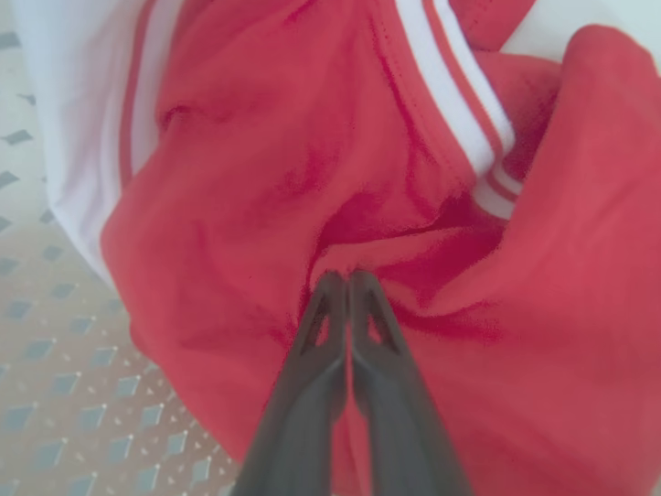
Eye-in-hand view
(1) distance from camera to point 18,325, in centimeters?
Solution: 15.1 cm
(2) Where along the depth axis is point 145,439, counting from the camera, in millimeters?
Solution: 162 mm
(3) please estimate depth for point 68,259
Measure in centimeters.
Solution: 17.7 cm
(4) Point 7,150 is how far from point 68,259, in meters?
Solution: 0.045 m
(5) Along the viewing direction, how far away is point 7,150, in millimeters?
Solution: 151 mm
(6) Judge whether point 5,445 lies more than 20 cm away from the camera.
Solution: no
